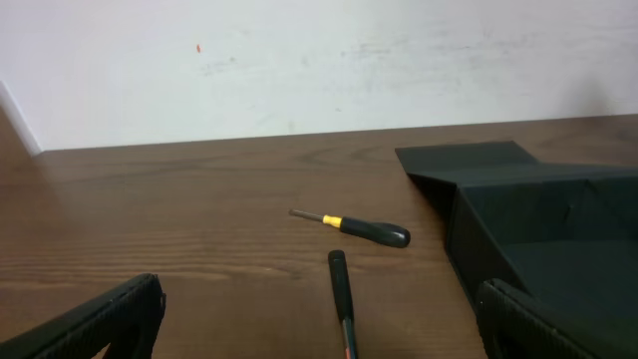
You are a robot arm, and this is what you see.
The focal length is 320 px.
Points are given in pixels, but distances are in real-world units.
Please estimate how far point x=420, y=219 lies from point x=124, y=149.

around 561 mm

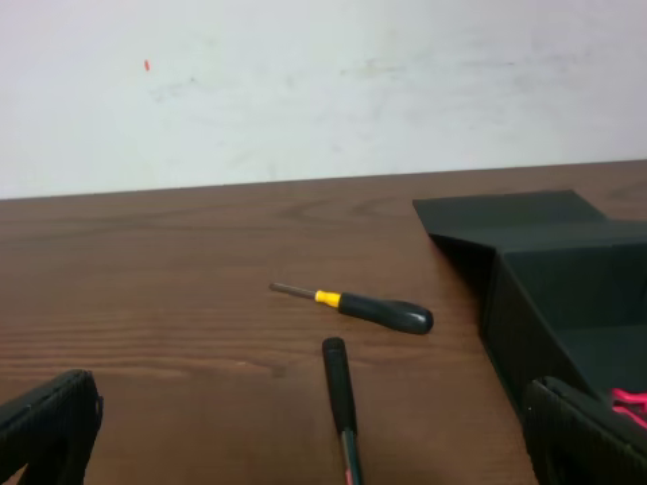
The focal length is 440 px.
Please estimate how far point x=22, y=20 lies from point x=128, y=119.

around 154 mm

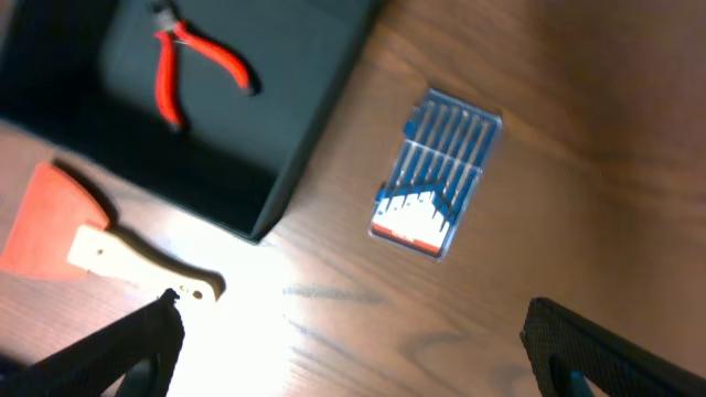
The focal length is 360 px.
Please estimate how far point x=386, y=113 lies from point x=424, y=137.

around 38 mm

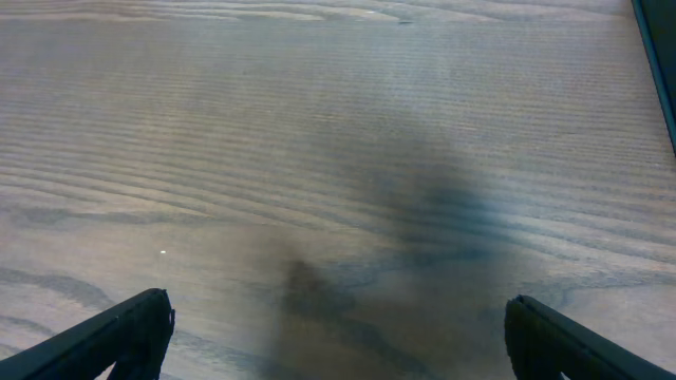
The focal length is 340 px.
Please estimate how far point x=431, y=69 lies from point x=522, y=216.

around 120 mm

